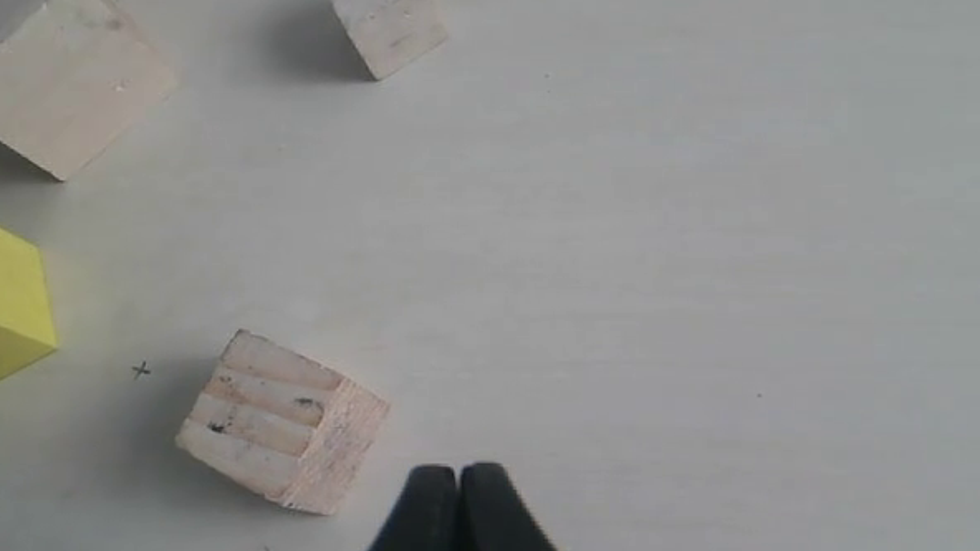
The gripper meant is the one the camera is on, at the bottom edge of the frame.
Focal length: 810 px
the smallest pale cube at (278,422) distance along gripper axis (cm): 15.7
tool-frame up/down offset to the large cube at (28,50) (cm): 5.0 up
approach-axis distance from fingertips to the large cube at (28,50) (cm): 27.8
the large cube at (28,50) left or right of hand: left
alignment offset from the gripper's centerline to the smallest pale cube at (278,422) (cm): 6.0 left and 6.9 down
